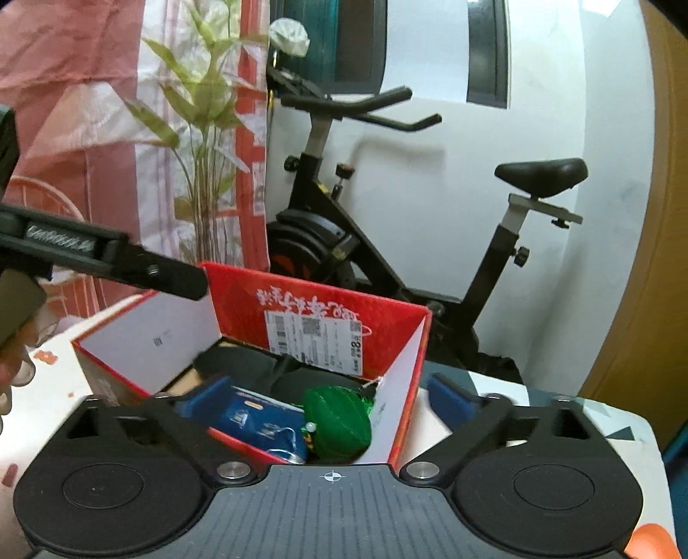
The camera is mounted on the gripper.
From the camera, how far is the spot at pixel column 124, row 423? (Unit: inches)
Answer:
2.9
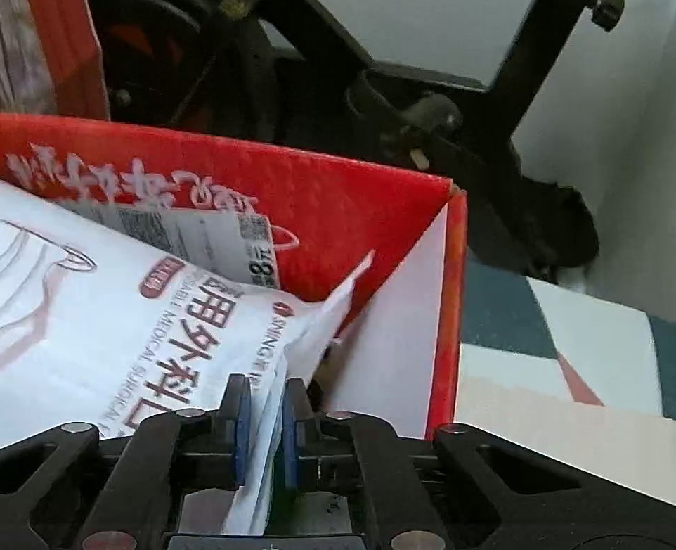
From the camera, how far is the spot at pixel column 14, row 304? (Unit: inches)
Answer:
6.4
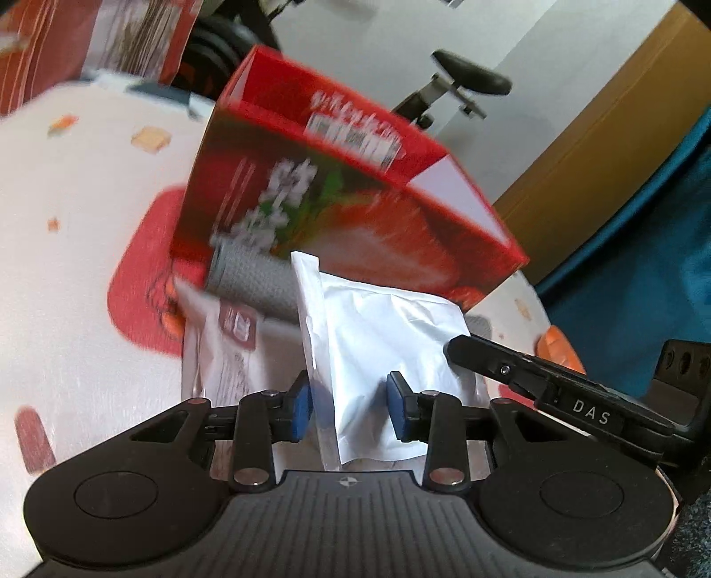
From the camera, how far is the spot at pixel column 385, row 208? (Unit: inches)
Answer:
8.7
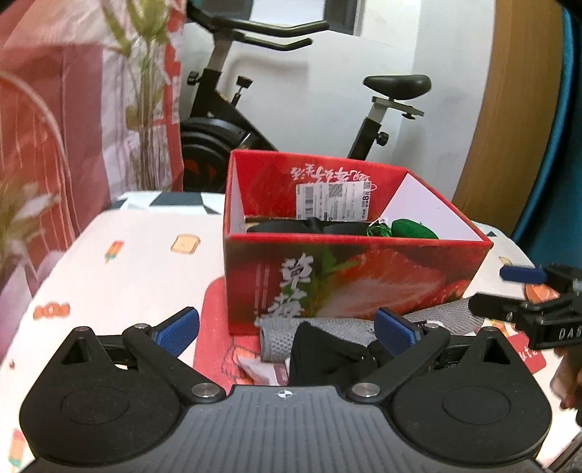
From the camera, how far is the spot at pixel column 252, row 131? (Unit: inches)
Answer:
34.0
